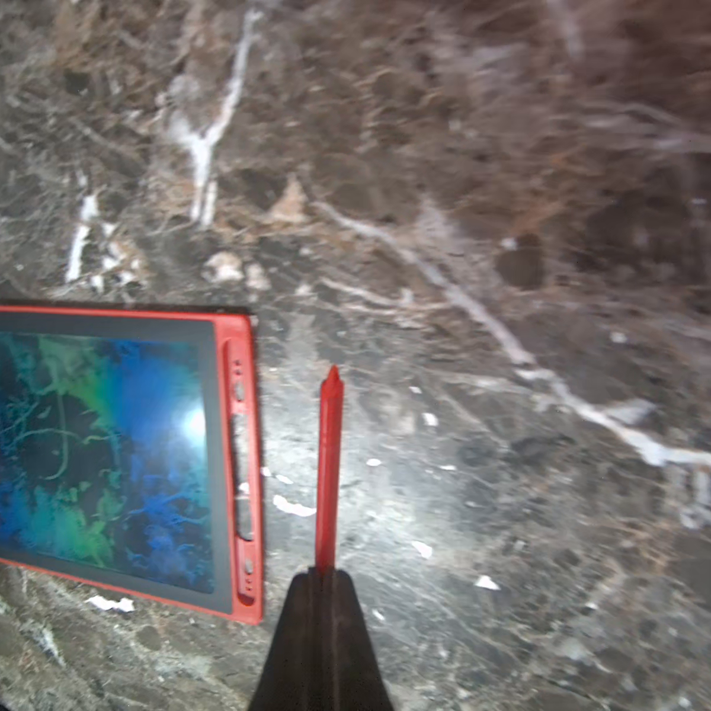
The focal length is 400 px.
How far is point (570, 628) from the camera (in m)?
0.160
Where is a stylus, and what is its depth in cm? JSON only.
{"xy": [327, 477], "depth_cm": 8.7}
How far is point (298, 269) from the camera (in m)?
0.157
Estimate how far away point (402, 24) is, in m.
0.130
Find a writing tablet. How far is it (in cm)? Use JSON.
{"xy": [74, 416], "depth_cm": 19.9}
